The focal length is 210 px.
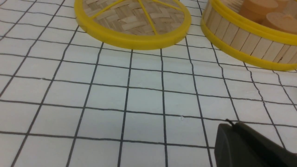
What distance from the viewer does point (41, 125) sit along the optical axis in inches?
8.76

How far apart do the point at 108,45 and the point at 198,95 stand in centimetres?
16.1

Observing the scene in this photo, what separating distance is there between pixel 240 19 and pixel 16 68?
0.330 meters

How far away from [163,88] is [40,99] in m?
0.151

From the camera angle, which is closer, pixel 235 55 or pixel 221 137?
pixel 221 137

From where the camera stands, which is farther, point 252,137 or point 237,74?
point 237,74

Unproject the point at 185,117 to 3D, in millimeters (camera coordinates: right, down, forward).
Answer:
(44, 38, 257)

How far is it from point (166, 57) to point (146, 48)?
0.036 m

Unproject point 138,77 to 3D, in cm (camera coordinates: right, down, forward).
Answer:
(-1.5, -1.3, 29.5)

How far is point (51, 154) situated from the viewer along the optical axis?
202 mm

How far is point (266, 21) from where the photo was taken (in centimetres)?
34.6

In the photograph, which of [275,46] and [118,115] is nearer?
[118,115]

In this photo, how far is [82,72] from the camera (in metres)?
0.285

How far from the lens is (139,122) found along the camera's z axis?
9.54 inches

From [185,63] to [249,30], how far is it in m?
0.110

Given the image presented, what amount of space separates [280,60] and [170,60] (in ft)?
0.590

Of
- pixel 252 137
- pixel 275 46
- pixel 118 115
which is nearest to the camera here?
pixel 252 137

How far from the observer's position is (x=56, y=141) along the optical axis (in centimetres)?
21.2

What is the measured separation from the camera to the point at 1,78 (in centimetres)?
25.8

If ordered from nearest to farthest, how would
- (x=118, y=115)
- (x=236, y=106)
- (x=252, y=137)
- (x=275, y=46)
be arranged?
(x=252, y=137)
(x=118, y=115)
(x=236, y=106)
(x=275, y=46)

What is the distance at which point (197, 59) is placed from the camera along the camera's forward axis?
1.131ft

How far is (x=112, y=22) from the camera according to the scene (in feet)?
1.130

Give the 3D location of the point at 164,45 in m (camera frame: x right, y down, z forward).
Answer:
(0.025, -0.068, 0.350)
